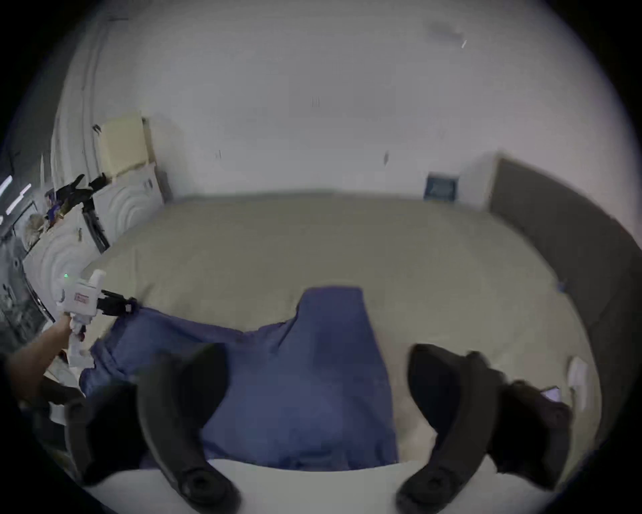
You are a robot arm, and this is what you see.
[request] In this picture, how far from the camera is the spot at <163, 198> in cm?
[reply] about 109.2 centimeters
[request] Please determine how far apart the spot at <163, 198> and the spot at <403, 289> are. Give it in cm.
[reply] about 165.8 centimeters
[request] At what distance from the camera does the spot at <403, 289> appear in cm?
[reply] about 34.8 centimeters
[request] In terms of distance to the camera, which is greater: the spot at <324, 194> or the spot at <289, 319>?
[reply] the spot at <324, 194>
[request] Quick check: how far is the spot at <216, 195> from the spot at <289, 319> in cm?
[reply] about 105.9 centimeters
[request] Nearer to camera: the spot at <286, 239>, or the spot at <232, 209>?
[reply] the spot at <286, 239>
